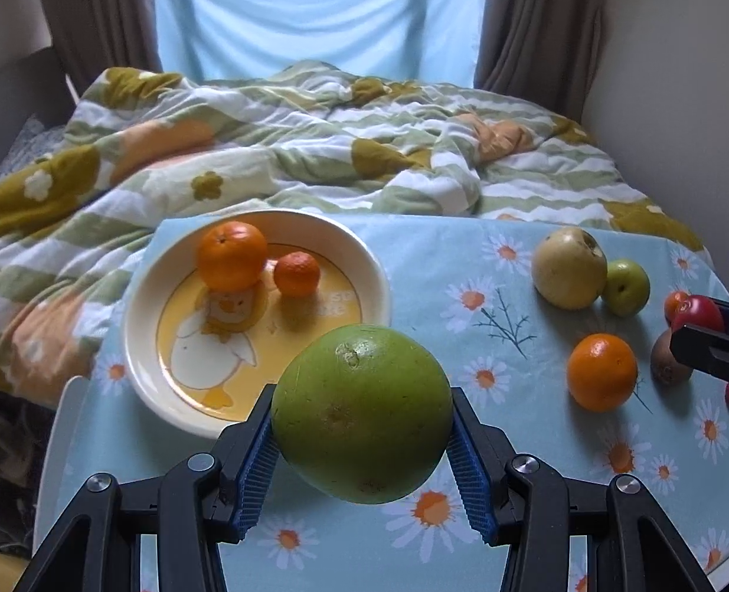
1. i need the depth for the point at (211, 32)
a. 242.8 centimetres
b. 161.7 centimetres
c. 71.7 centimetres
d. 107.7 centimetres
d.
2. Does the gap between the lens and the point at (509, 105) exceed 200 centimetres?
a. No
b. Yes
a.
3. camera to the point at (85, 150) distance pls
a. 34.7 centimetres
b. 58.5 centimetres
b.
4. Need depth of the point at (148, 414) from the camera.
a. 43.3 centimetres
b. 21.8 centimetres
b.
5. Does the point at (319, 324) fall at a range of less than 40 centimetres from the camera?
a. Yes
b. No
a.
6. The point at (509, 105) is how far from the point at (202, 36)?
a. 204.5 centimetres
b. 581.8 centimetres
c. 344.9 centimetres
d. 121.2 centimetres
d.
